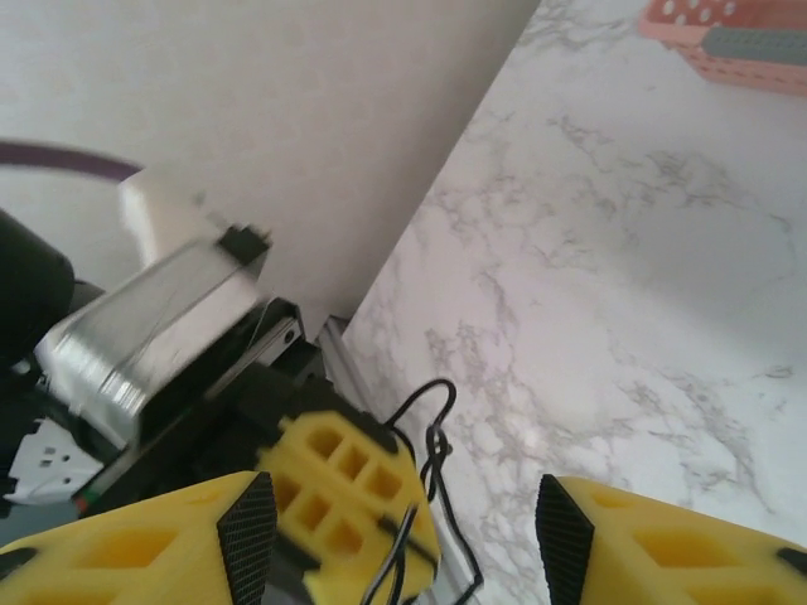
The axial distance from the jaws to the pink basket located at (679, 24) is 29.9 cm.
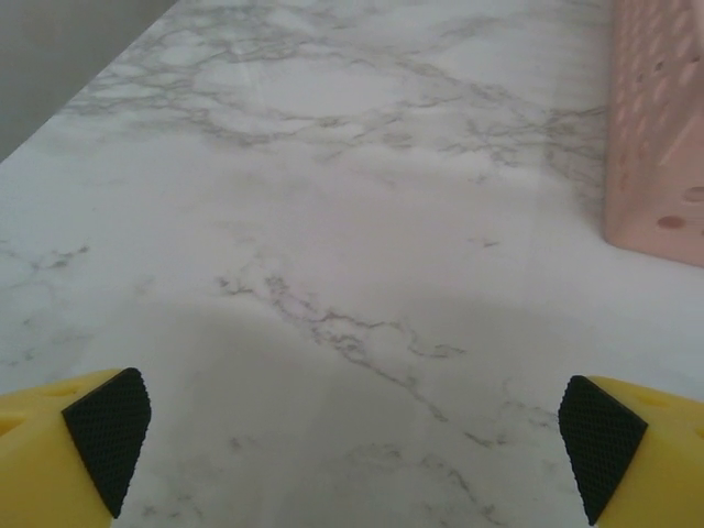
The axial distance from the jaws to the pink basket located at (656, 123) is 8.5 cm.
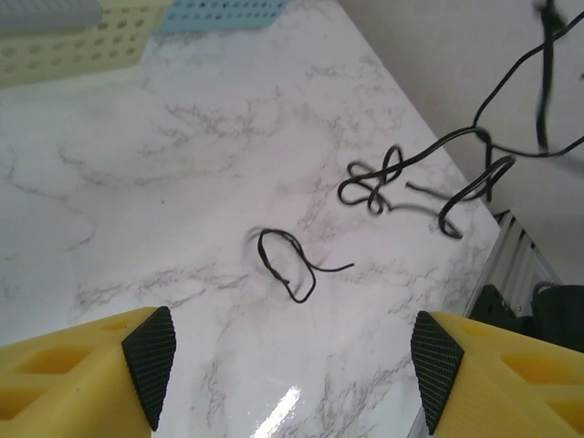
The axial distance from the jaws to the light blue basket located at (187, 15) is 31.9 cm.
